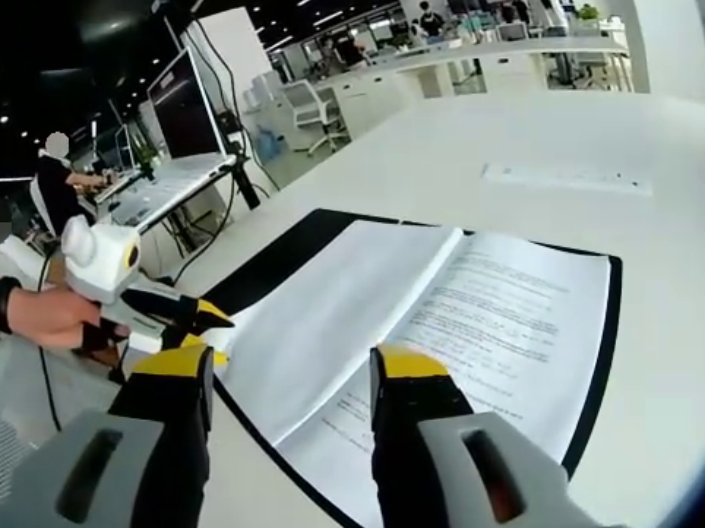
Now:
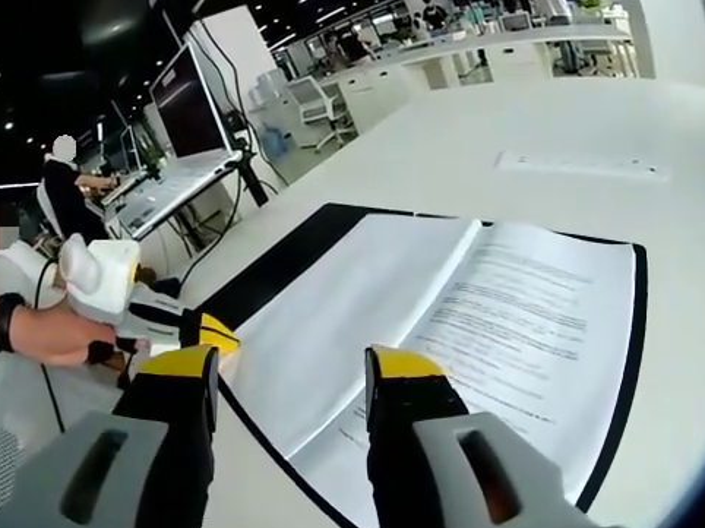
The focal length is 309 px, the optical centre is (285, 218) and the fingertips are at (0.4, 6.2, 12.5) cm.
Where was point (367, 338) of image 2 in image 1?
[352, 337]
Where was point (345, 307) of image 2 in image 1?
[331, 308]
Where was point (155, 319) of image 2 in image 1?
[148, 312]
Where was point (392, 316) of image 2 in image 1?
[374, 317]
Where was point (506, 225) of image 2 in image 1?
[487, 235]
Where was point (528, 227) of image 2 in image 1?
[508, 237]
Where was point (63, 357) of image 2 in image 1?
[58, 337]
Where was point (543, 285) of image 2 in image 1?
[519, 292]
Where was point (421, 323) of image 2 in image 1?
[401, 325]
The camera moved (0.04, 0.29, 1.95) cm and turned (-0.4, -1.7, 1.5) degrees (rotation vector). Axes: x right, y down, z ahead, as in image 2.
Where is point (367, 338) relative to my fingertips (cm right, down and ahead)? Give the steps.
In image 1: (352, 337)
Lens distortion: small
With the camera's turn undone = (352, 337) rotated by (0.4, 1.7, -1.5) degrees = (365, 333)
Parallax in y = 333 − 338 = -5 px, too small to triangulate
Estimated depth ≈ 24.7 cm
Right of the camera ≈ 7.1 cm
Down from the camera ≈ 10.4 cm
Offset = (right, down, depth) − fingertips = (7.1, 10.4, 24.7) − (0.4, 6.2, 12.5) = (6.7, 4.2, 12.2) cm
Would the fingertips close on that exact spot? no
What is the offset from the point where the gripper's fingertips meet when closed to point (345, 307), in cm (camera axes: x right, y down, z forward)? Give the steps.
In image 1: (331, 308)
Lens distortion: small
With the camera's turn undone = (331, 308) rotated by (0.4, 1.7, -1.5) degrees = (343, 305)
Parallax in x = 343 − 345 = -2 px, too small to triangulate
Estimated depth ≈ 29.6 cm
Right of the camera ≈ 6.0 cm
Down from the camera ≈ 9.0 cm
Offset = (right, down, depth) − fingertips = (6.0, 9.0, 29.6) − (0.4, 6.2, 12.5) = (5.6, 2.8, 17.1) cm
Would the fingertips close on that exact spot? no
